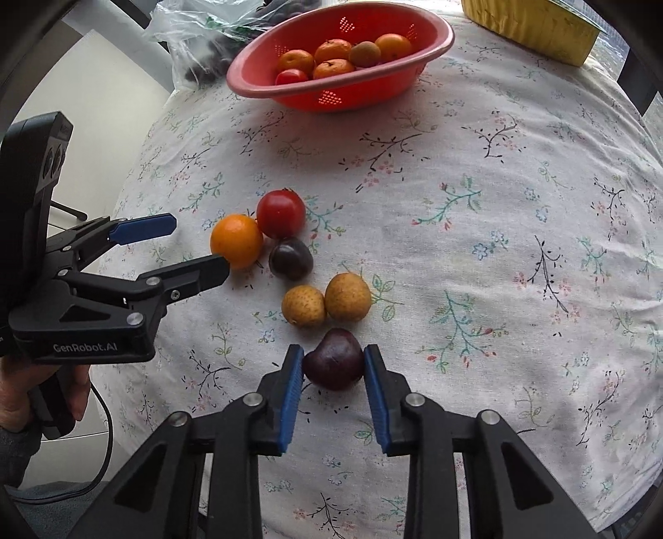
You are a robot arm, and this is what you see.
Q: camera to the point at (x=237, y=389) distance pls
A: 15.6 cm.
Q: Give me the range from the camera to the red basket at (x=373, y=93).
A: 13.9 cm.
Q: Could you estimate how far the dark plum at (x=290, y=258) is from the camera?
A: 13.8 cm.
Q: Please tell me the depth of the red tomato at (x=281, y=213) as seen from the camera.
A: 14.4 cm.
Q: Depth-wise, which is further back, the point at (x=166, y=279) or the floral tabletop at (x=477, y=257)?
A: The floral tabletop at (x=477, y=257).
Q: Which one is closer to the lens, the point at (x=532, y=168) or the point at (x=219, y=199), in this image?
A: The point at (x=532, y=168).
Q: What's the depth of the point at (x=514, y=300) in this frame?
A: 11.7 cm.
